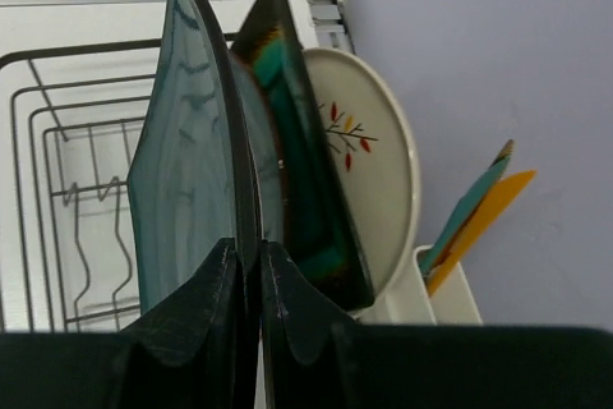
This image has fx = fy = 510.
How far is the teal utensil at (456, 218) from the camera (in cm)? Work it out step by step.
True size ≈ 9.6 cm
Opposite edges: (420, 268), (503, 156)
Size in pixels = √((503 - 420)² + (268 - 156)²) = 139 px
Distance from the camera = focal length · true size / size in pixels = 510 · 9.6 / 139 = 35.2 cm
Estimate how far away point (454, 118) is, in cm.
46.8
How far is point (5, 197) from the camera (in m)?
0.446
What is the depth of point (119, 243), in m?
0.450
